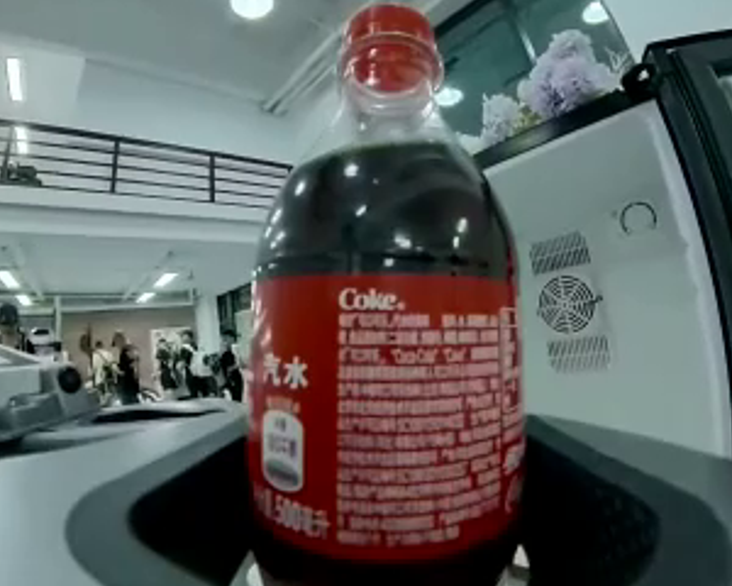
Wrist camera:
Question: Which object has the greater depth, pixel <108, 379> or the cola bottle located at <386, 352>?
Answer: Pixel <108, 379>.

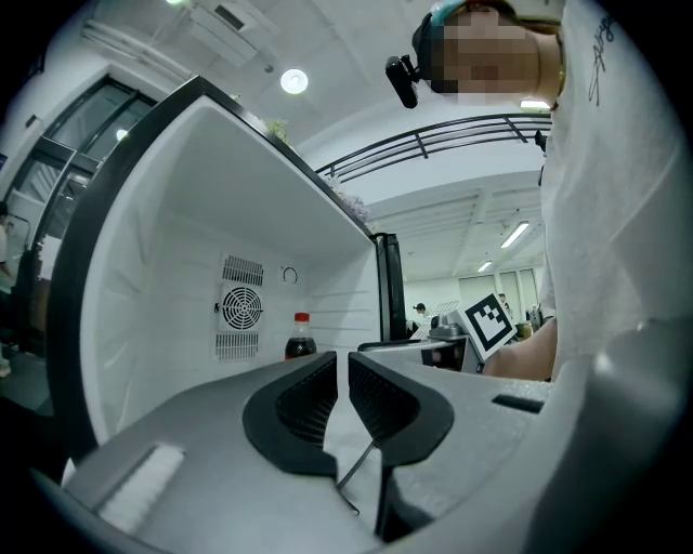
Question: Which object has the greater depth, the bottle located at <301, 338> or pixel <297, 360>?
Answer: The bottle located at <301, 338>.

